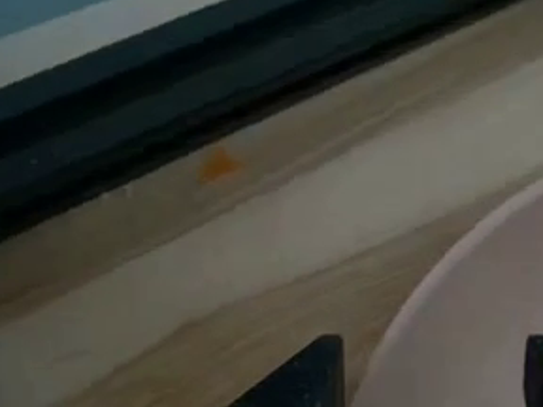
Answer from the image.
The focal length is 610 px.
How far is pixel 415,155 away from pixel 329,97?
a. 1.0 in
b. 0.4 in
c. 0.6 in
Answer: a. 1.0 in
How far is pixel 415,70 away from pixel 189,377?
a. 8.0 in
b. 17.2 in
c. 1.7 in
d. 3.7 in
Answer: d. 3.7 in
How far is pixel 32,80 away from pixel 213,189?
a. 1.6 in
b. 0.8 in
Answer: a. 1.6 in
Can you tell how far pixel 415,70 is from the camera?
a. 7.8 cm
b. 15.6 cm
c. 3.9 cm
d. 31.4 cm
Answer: b. 15.6 cm
